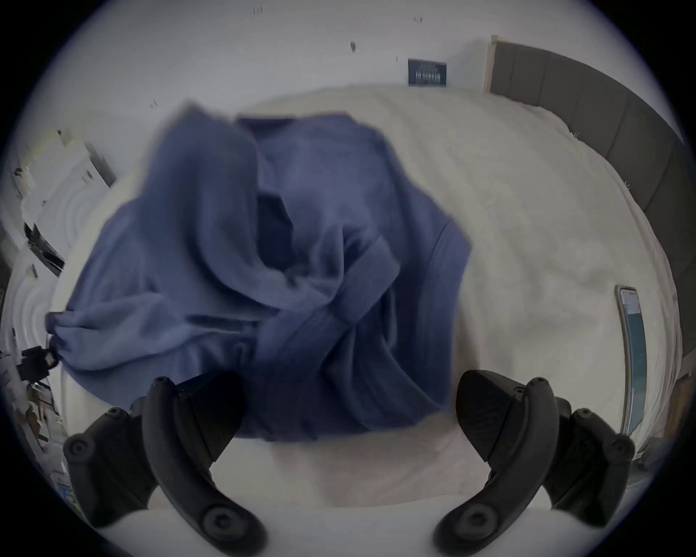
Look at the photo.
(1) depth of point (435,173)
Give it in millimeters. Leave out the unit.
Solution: 155
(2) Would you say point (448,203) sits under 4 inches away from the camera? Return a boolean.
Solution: false
